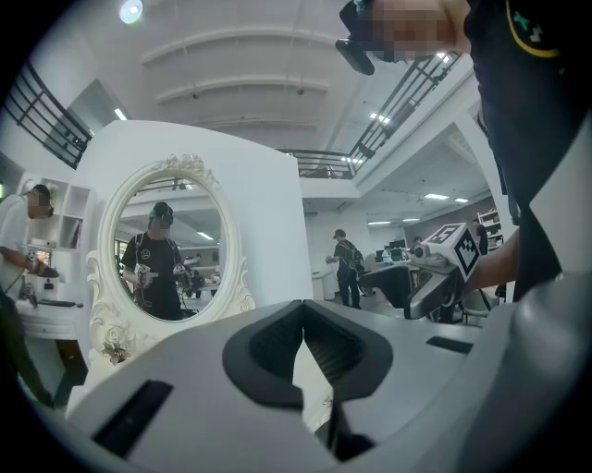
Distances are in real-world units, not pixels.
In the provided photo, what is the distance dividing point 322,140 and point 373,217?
328.1cm

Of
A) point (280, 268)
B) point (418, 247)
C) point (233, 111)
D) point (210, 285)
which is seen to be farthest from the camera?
point (233, 111)

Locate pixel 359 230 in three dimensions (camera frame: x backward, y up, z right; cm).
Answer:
(-442.4, 13.7, 205.1)

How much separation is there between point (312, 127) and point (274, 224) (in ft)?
16.214

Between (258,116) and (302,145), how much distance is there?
68.94 inches

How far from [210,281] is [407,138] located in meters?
2.921

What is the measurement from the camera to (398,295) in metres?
0.208

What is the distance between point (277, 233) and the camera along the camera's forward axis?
100.1cm

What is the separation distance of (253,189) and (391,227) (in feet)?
18.030

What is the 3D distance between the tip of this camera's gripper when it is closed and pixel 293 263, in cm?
90.4

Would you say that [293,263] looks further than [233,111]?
No

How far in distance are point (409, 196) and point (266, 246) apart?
4999 mm

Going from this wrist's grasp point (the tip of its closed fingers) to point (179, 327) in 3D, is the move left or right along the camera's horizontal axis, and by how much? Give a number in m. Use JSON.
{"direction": "left", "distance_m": 0.413}

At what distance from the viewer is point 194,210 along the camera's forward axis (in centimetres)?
55.1

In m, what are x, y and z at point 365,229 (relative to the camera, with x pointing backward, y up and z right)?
(-4.514, 0.173, 2.337)

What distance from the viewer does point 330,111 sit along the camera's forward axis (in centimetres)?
345.5

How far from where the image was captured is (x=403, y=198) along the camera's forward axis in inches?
154.88

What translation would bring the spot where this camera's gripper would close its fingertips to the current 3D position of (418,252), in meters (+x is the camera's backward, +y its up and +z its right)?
(-0.094, 0.021, 0.209)

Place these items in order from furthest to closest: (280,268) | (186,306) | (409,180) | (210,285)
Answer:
1. (409,180)
2. (280,268)
3. (210,285)
4. (186,306)

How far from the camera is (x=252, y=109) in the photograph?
336.9 centimetres

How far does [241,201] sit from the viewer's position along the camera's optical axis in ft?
3.132

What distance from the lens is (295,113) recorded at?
12.072 feet

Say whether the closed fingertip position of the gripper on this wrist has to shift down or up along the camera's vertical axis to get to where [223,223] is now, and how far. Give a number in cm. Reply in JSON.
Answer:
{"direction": "up", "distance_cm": 11.0}

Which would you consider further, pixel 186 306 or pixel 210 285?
pixel 210 285

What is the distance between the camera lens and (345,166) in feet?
11.478

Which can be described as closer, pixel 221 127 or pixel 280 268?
pixel 280 268

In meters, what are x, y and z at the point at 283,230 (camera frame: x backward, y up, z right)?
(-1.018, 0.030, -0.104)
